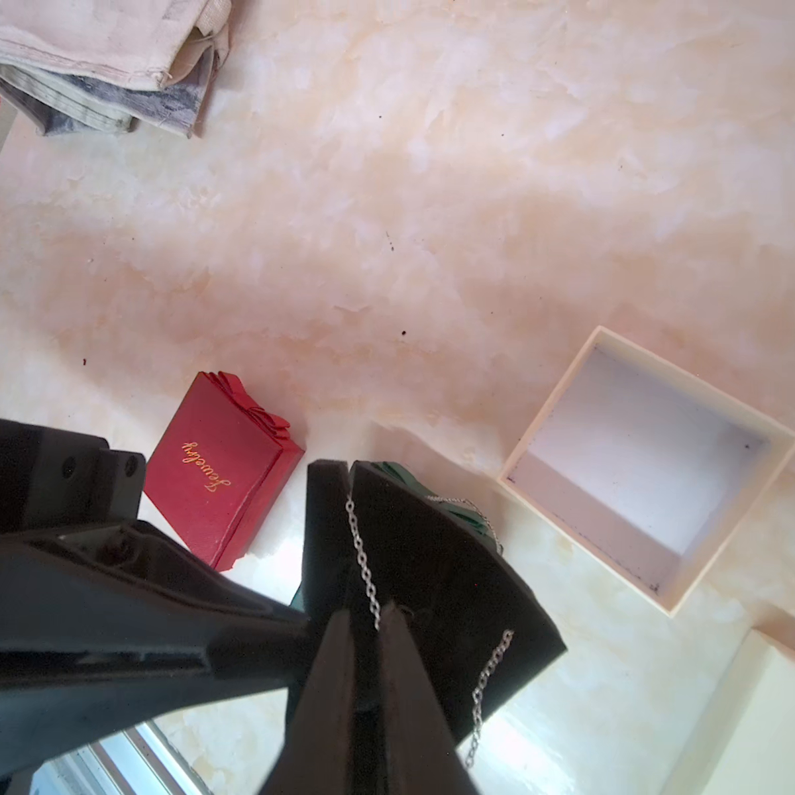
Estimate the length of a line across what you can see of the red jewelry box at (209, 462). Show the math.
Physical size ≈ 8.5 cm
Edge pixels: (163, 434), (273, 501)
Apparent size = √((273 - 163)² + (501 - 434)²) = 129 px
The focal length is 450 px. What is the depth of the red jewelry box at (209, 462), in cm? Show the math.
Depth = focal length × physical size / apparent size = 450 × 8.5 / 129 = 29.7 cm
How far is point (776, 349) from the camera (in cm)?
20.4
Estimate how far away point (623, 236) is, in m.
0.24
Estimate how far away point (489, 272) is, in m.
0.26
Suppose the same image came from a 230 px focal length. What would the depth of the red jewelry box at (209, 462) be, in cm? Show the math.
Depth = focal length × physical size / apparent size = 230 × 8.5 / 129 = 15.2 cm
